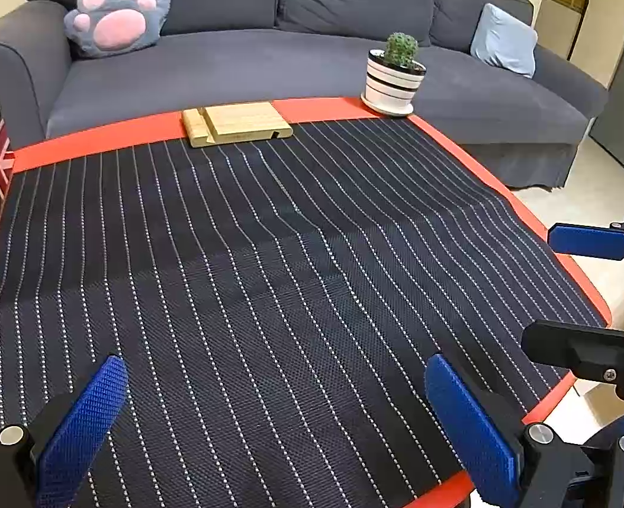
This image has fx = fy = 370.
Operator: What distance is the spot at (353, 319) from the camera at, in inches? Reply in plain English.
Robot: It's about 10.8 in away.
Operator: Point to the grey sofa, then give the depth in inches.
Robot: (273, 51), 32.4 in
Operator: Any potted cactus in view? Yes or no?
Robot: Yes
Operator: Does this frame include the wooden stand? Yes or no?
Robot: Yes
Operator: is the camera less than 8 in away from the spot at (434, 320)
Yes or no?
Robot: No
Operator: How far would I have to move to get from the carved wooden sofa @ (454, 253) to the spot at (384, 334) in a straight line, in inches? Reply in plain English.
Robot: I don't see a carved wooden sofa.
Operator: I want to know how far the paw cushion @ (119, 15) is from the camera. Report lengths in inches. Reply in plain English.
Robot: Estimated at 26.3 in.
